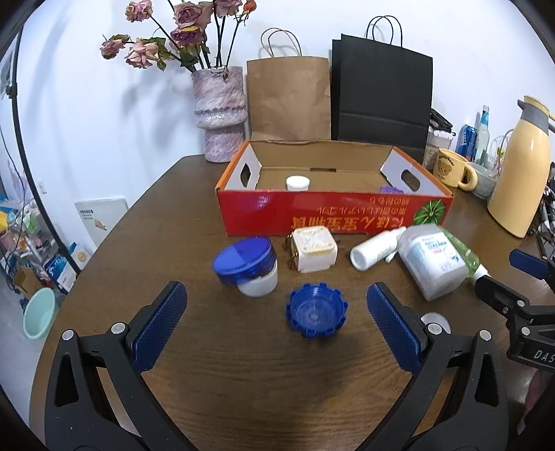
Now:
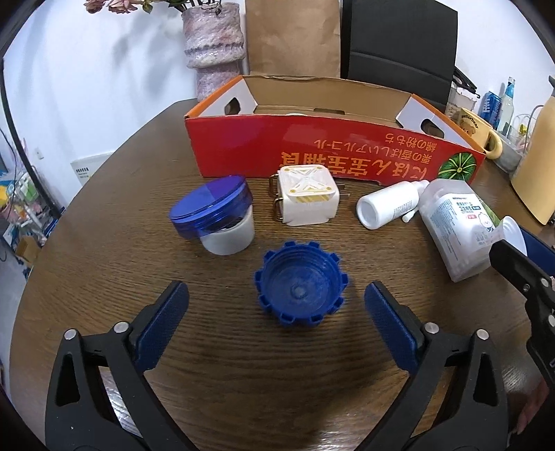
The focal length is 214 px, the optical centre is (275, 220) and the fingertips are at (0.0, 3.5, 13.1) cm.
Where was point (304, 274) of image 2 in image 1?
[317, 305]
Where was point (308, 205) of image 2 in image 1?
[316, 257]
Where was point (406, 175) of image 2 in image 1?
[387, 225]
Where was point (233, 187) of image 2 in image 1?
[264, 249]
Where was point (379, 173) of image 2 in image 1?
[366, 226]
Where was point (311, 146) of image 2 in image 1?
[314, 211]
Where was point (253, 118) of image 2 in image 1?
[271, 194]
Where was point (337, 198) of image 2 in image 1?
[336, 251]
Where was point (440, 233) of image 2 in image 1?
[413, 267]
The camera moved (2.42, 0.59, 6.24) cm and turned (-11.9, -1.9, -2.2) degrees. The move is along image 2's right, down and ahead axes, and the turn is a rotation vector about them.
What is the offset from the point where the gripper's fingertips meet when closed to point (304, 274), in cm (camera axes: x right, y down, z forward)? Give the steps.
Same point in image 1: (317, 305)
Lens distortion: too large to triangulate
Depth ~ 13.4 cm
Right of the camera = (x - centre x) * depth / focal length = (304 - 275) * 13.4 / 214 = 1.8 cm
Down from the camera = (y - centre y) * depth / focal length = (274 - 220) * 13.4 / 214 = 3.4 cm
Offset = (right, down, depth) - fingertips = (1.8, 3.4, 13.4) - (0.0, 3.5, 13.1) = (1.8, -0.1, 0.3) cm
Would the fingertips close on that exact spot? yes
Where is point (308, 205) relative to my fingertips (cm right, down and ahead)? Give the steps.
Same point in image 1: (316, 257)
Lens distortion: small
Corrected for the turn = (316, 257) rotated by (11.9, 1.9, 2.2) degrees = (322, 214)
Parallax in x = 322 - 308 = 14 px
Pixels from centre = 322 - 275 = 47 px
Depth = (focal length * move right - pixels from centre * move ahead) / parallax = (214 * 2.42 - 47 * 6.24) / 14 = (517.88 - 293.28) / 14 = 224.6 / 14 = 16.0 cm
Right of the camera = (x - centre x) * depth / focal length = (308 - 275) * 16.0 / 214 = 2.5 cm
Down from the camera = (y - centre y) * depth / focal length = (205 - 220) * 16.0 / 214 = -1.1 cm
Offset = (right, down, depth) - fingertips = (2.5, -1.1, 16.0) - (0.0, 3.5, 13.1) = (2.5, -4.6, 2.9) cm
Would the fingertips close on that exact spot? no
